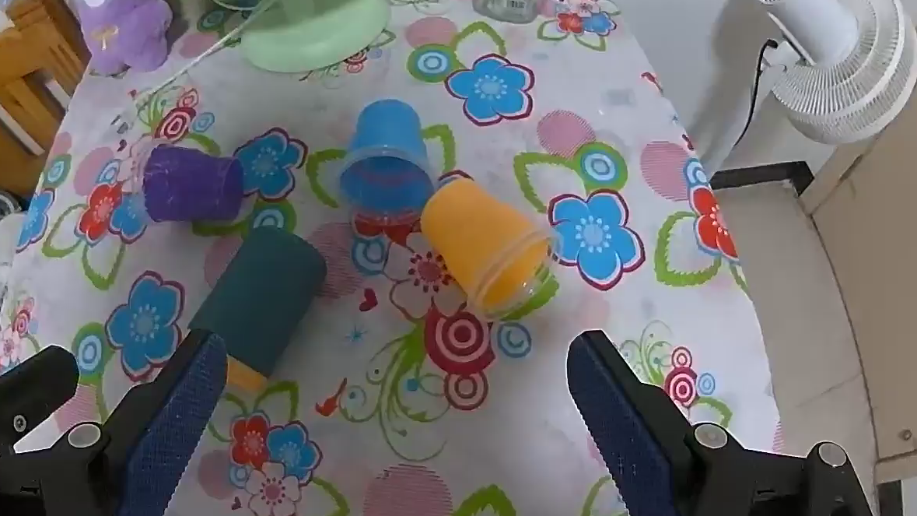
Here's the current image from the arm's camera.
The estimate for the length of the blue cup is 10 cm.
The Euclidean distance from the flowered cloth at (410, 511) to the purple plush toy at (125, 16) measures 58 cm.
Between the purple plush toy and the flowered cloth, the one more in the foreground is the flowered cloth.
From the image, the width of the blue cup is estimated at 6 cm.
